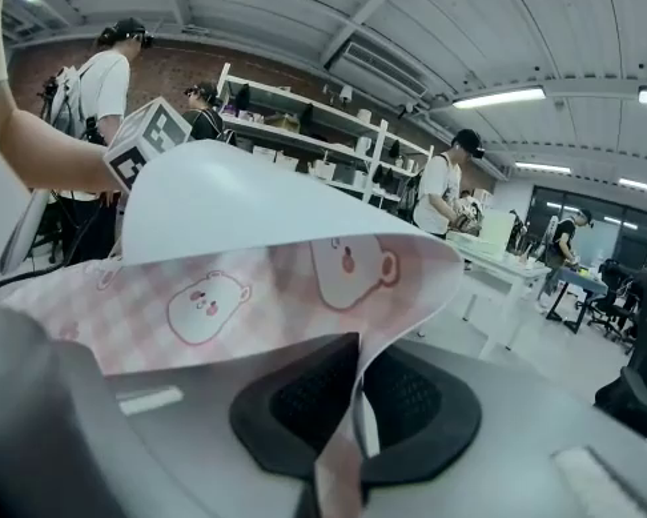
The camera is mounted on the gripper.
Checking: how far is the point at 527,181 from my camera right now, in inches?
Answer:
Depth: 131.1 inches.
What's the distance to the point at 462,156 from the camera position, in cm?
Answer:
The point at 462,156 sits about 120.2 centimeters away.
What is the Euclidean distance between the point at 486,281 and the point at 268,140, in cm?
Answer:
Around 283.5 centimeters.
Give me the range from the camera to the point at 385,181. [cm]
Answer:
Around 257.5 centimeters.
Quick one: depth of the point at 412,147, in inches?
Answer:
The depth is 97.6 inches.
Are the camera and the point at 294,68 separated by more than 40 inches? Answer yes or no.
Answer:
Yes
